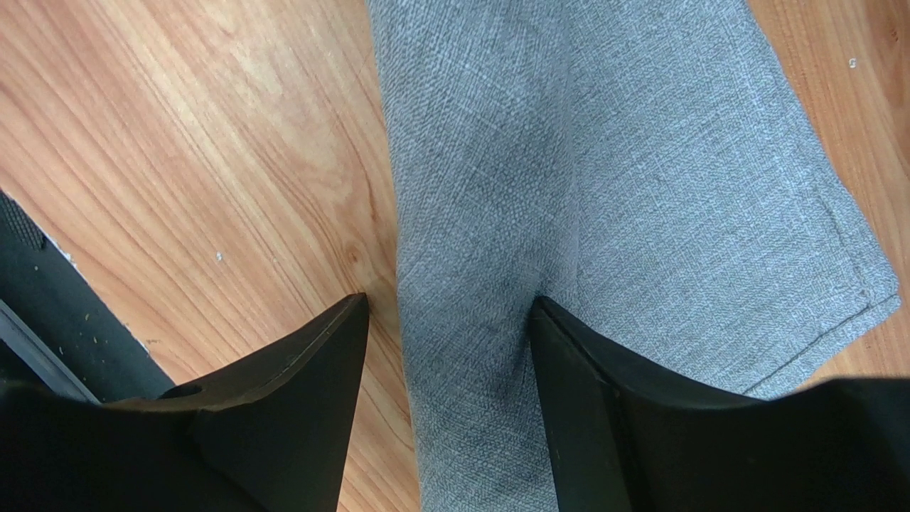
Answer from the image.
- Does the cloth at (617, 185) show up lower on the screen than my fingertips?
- No.
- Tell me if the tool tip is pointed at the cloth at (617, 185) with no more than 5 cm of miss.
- No.
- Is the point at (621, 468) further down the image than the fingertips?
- Yes.
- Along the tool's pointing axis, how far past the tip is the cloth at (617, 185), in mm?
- Still 34 mm.
